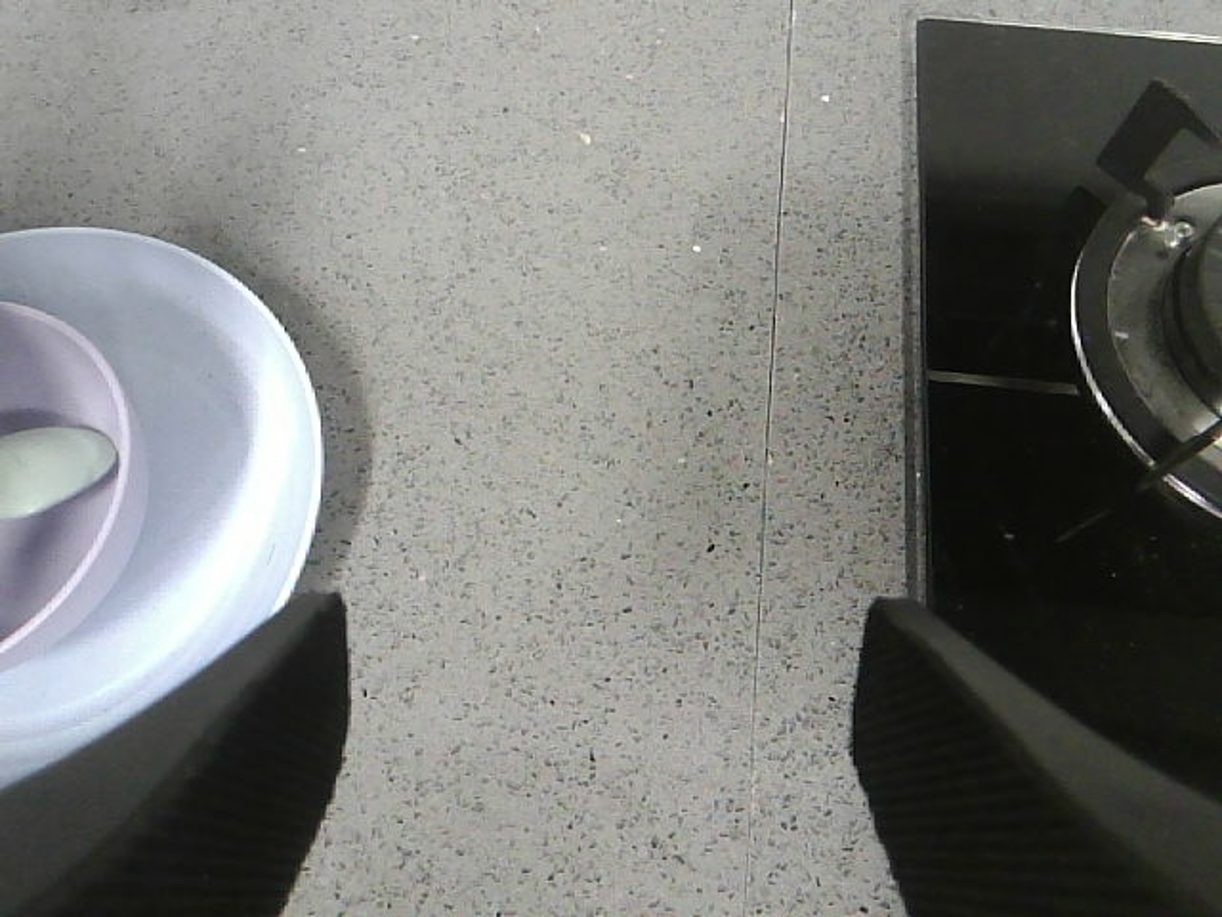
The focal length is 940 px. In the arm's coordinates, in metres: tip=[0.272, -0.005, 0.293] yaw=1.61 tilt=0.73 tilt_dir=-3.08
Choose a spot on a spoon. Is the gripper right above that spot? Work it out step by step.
Spoon: at (48, 463)
Where the gripper would land: (610, 743)
Error right in the picture ≈ -0.200 m
Error up in the picture ≈ 0.091 m
Picture right, in the arm's axes = (cos(yaw), sin(yaw)) = (cos(1.61), sin(1.61)) = (-0.039, 0.999)
Picture up, in the arm's axes = (-sin(yaw), cos(yaw)) = (-0.999, -0.039)
Move = error right × picture right + error up × picture up = -0.200 × (-0.039, 0.999) + 0.091 × (-0.999, -0.039) = (-0.083, -0.203) m
Goal = tip + move = (0.272, -0.005) + (-0.083, -0.203) = (0.189, -0.208) m
Length of the move = √((-0.083)² + (-0.203)²) = 0.219 m
Lined up (within 0.02 m)? 0.219 ≥ 0.02, so no
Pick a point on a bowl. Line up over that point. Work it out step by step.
Bowl: at (65, 554)
Where the gripper would land: (610, 743)
Error right in the picture ≈ -0.198 m
Error up in the picture ≈ 0.063 m
Picture right, in the arm's axes = (cos(yaw), sin(yaw)) = (cos(1.61), sin(1.61)) = (-0.039, 0.999)
Picture up, in the arm's axes = (-sin(yaw), cos(yaw)) = (-0.999, -0.039)
Move = error right × picture right + error up × picture up = -0.198 × (-0.039, 0.999) + 0.063 × (-0.999, -0.039) = (-0.055, -0.200) m
Goal = tip + move = (0.272, -0.005) + (-0.055, -0.200) = (0.217, -0.205) m
Length of the move = √((-0.055)² + (-0.200)²) = 0.207 m
Lined up before the move (within 0.02 m)? 0.207 ≥ 0.02, so no
